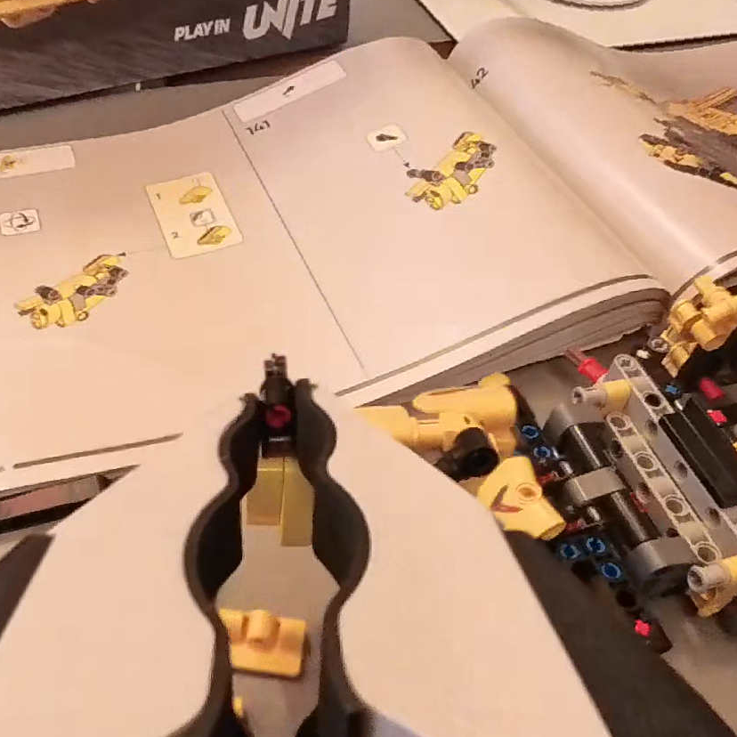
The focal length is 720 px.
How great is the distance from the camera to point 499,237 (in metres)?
0.283

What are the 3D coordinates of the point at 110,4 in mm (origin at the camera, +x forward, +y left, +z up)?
(348, 123, 166)

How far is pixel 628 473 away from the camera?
0.225 m

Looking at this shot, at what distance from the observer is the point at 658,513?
215mm

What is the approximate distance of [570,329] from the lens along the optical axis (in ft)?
0.872

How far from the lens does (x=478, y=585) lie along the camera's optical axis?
0.087 metres

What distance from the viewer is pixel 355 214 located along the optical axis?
11.78 inches

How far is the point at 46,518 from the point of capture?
7.96 inches

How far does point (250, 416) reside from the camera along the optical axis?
0.121 meters

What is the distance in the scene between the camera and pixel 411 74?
0.351 m

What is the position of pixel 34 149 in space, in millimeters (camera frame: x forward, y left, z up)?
(330, 155, 98)
